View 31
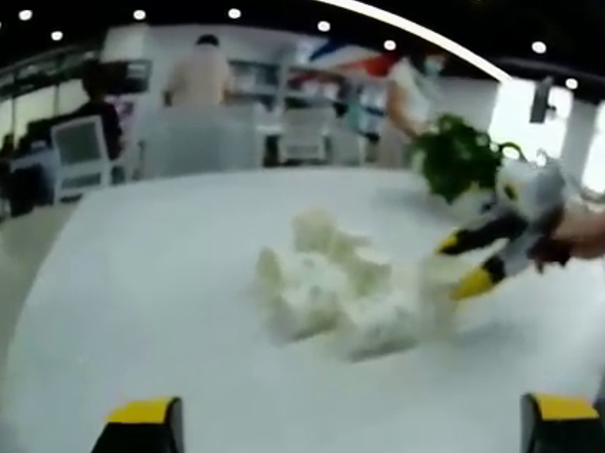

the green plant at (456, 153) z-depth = 71.2 cm.
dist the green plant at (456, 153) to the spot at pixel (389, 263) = 51.3 cm.
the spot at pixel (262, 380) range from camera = 28.2 cm.
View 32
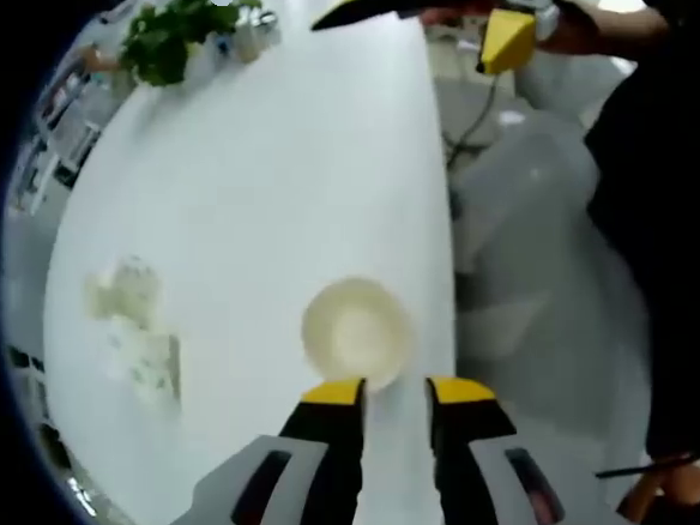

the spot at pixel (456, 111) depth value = 78.0 cm.
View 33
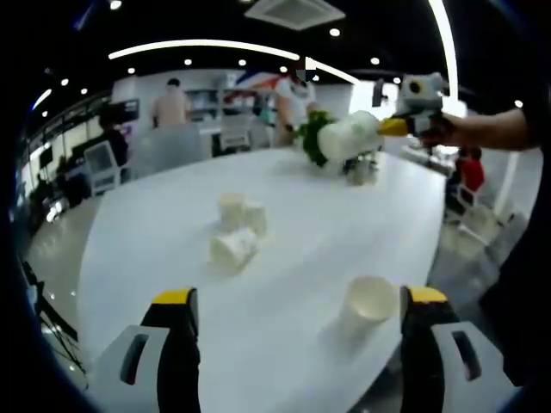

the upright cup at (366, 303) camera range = 19.8 cm.
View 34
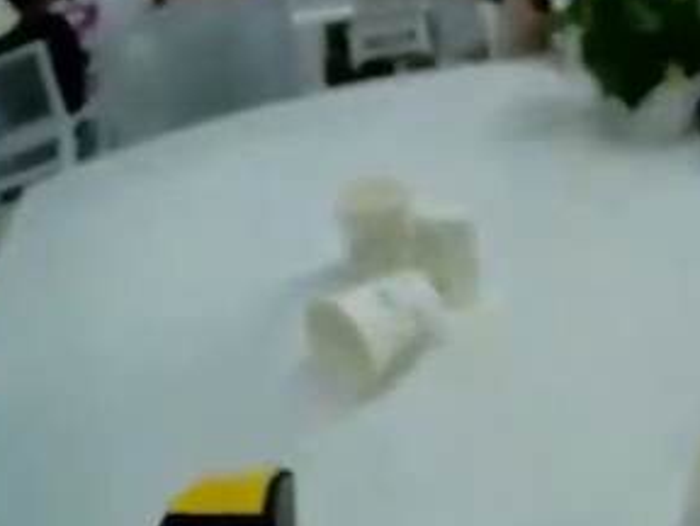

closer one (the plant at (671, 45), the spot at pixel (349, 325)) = The spot at pixel (349, 325).
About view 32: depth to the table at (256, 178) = 31.7 cm.
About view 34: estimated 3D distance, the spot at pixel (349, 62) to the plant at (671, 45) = 242.9 cm.
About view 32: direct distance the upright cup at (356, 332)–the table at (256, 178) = 26.1 cm.
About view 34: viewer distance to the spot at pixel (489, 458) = 30.4 cm.
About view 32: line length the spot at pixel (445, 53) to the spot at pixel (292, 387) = 156.7 cm.
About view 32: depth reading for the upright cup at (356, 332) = 15.8 cm.
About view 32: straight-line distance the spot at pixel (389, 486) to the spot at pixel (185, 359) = 27.4 cm.
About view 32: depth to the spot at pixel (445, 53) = 97.3 cm.
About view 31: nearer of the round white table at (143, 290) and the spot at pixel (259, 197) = The round white table at (143, 290).
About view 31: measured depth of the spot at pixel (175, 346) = 31.6 cm.
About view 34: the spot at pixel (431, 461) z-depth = 31.2 cm.
